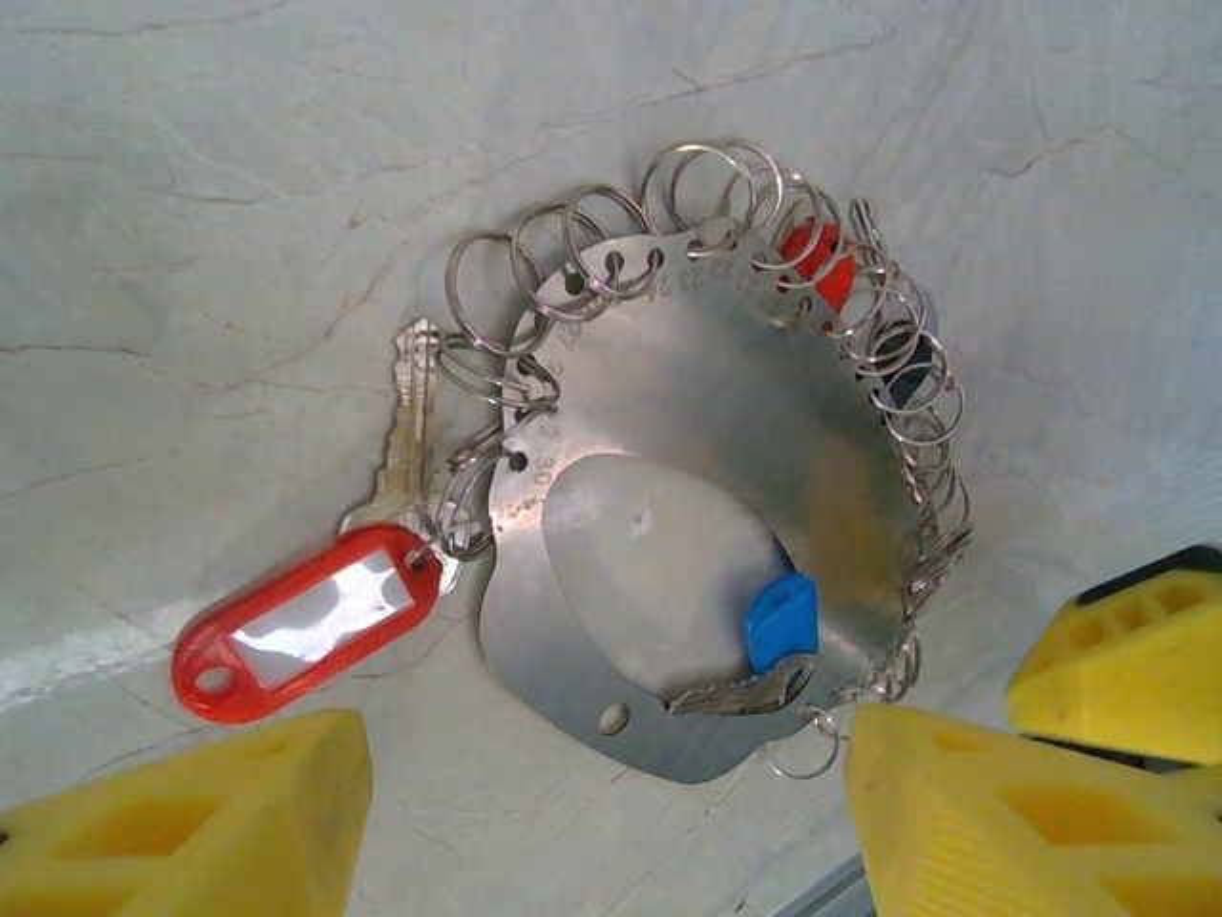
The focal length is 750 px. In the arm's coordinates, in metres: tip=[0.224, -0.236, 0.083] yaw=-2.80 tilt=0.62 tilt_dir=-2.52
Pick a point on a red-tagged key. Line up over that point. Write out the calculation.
Red-tagged key: pixel (312, 621)
Going straight down, the gripper lands at: (418, 570)
Error right in the image ≈ -0.020 m
Error up in the image ≈ -0.005 m
Image right, in the arm's axes = (cos(yaw), sin(yaw)) = (cos(-2.80), sin(-2.80)) = (-0.942, -0.335)
Image up, in the arm's axes = (-sin(yaw), cos(yaw)) = (0.335, -0.942)
Move = error right × image right + error up × image up = -0.020 × (-0.942, -0.335) + (-0.005) × (0.335, -0.942) = (0.017, 0.011) m
Target = tip + move = (0.224, -0.236) + (0.017, 0.011) = (0.241, -0.225) m
Length of the move = √(0.017² + 0.011²) = 0.02025 m
Lined up before the move (within 0.02 m)? 0.02025 ≥ 0.02, so no
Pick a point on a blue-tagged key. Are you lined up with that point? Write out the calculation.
Blue-tagged key: pixel (783, 616)
Going straight down, the gripper lands at: (418, 570)
Error right in the image ≈ 0.099 m
Error up in the image ≈ -0.038 m
Image right, in the arm's axes = (cos(yaw), sin(yaw)) = (cos(-2.80), sin(-2.80)) = (-0.942, -0.335)
Image up, in the arm's axes = (-sin(yaw), cos(yaw)) = (0.335, -0.942)
Move = error right × image right + error up × image up = 0.099 × (-0.942, -0.335) + (-0.038) × (0.335, -0.942) = (-0.106, 0.003) m
Target = tip + move = (0.224, -0.236) + (-0.106, 0.003) = (0.118, -0.233) m
Length of the move = √((-0.106)² + 0.003²) = 0.106 m
Lined up (within 0.02 m)? 0.106 ≥ 0.02, so no
